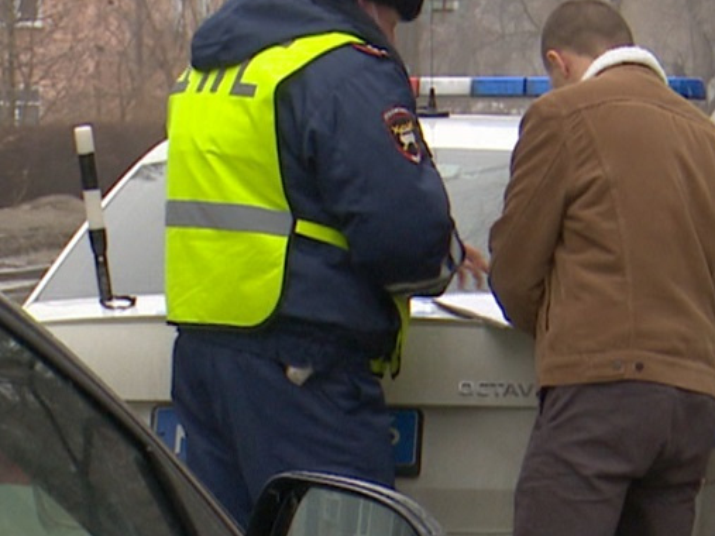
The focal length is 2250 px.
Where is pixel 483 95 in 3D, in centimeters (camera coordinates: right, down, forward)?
(36, -49, 639)

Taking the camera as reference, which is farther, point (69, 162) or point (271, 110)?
point (69, 162)

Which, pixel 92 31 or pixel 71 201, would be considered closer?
pixel 71 201

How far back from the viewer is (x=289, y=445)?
4.44 metres

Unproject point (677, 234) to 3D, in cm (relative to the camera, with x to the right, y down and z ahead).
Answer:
(64, -7, 448)

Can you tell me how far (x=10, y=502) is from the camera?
2.22m

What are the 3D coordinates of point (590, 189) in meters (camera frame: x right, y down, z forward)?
(0.47, -0.16, 4.49)

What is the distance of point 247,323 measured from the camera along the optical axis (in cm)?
446

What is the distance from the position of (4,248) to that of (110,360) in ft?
83.7

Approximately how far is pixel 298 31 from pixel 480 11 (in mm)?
66508

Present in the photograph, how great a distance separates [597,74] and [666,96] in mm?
152

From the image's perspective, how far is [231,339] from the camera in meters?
4.49

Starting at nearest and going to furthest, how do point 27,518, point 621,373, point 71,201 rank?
1. point 27,518
2. point 621,373
3. point 71,201

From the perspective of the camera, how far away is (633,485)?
454cm

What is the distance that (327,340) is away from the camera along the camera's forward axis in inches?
175

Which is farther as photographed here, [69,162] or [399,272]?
[69,162]

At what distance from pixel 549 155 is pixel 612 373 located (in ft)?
1.55

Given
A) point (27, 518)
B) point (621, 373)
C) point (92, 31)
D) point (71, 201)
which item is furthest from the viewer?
point (92, 31)

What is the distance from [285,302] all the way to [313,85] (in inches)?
17.1

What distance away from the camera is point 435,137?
565cm

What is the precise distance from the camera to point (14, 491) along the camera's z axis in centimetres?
224

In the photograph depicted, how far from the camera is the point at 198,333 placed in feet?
15.0

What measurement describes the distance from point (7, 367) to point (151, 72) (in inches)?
1626
